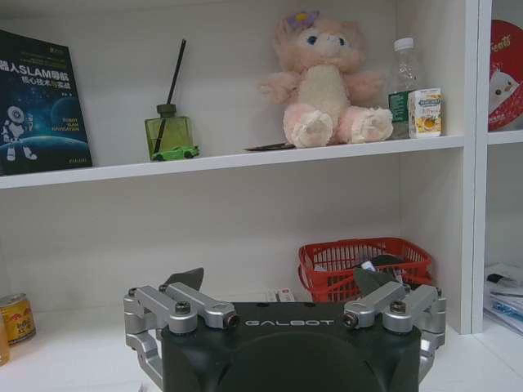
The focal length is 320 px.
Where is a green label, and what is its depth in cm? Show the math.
Position in the image: (398, 100)
Edges: (399, 92), (399, 121)
Size in the image = 121 - 92 = 29 px
Physical size ≈ 5.1 cm
Depth = focal length × physical size / size in the image = 320 × 5.1 / 29 = 56.3 cm
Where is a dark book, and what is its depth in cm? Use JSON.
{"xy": [42, 138], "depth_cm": 61.6}
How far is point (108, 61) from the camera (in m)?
0.690
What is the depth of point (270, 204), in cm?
74.7
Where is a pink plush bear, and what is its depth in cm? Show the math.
Position in the image: (320, 85)
Edges: (260, 84), (377, 73)
Size in the image = √((377 - 260)² + (84 - 73)²) = 118 px
Physical size ≈ 22.4 cm
Depth = focal length × physical size / size in the image = 320 × 22.4 / 118 = 60.7 cm
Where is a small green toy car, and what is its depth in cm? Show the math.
Position in the image: (181, 153)
Edges: (152, 155), (199, 151)
Size in the image = √((199 - 152)² + (155 - 151)²) = 47 px
Physical size ≈ 7.9 cm
Depth = focal length × physical size / size in the image = 320 × 7.9 / 47 = 53.8 cm
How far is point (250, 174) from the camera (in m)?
0.734
